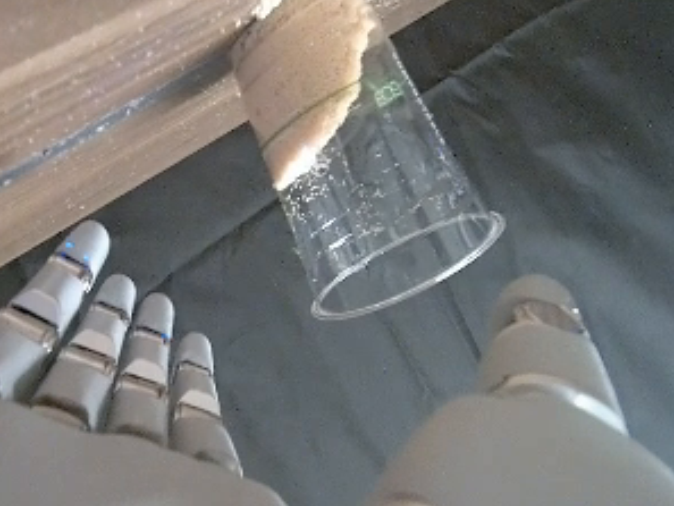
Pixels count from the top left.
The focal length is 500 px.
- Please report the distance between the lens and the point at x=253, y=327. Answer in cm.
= 54.6
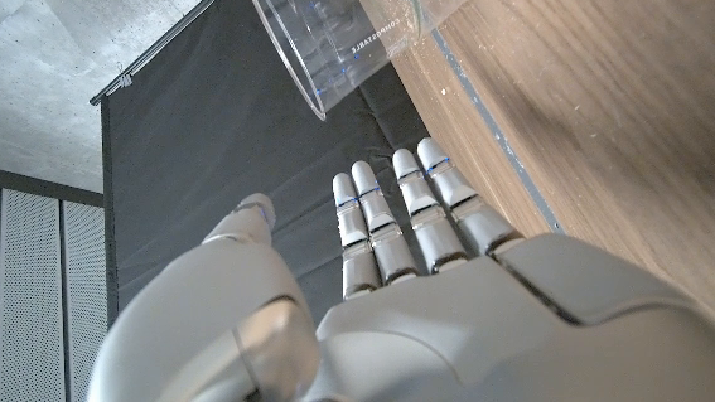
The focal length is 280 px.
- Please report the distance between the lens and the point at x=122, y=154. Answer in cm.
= 84.0
